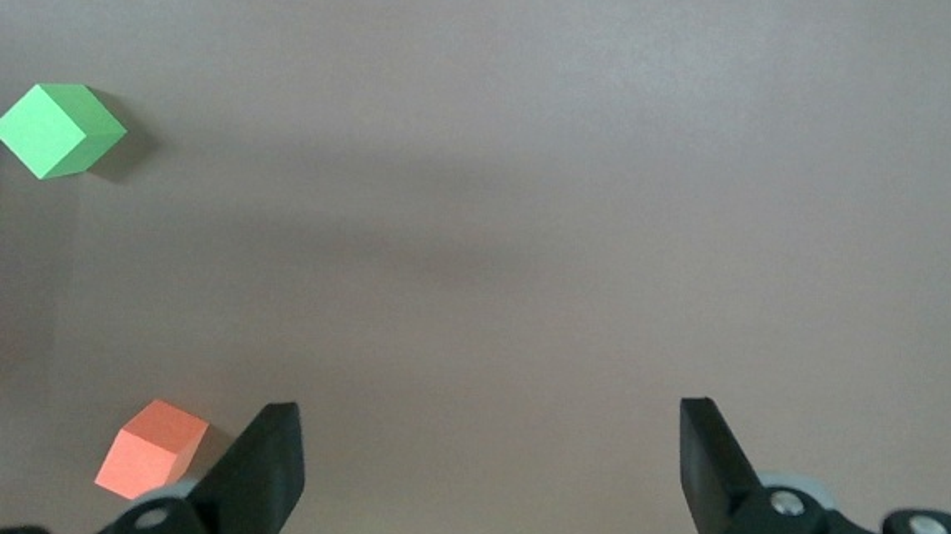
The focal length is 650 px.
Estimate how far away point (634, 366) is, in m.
0.657
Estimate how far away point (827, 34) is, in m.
0.611
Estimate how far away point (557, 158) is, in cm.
62.9
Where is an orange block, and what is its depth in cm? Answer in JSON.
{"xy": [150, 449], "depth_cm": 60.7}
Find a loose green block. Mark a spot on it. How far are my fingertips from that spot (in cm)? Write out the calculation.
Where the fingertips would meet: pixel (493, 408), depth ≈ 16.4 cm
Loose green block: pixel (62, 130), depth ≈ 56.5 cm
Forward = object depth - fingertip depth = 56.5 - 16.4 = 40.1 cm
Right of the fingertips ≈ -40.9 cm
Down from the fingertips ≈ -9.8 cm
Distance = √(forward² + right² + down²) = √(40.1² + (-40.9)² + (-9.8)²) = 58.1 cm
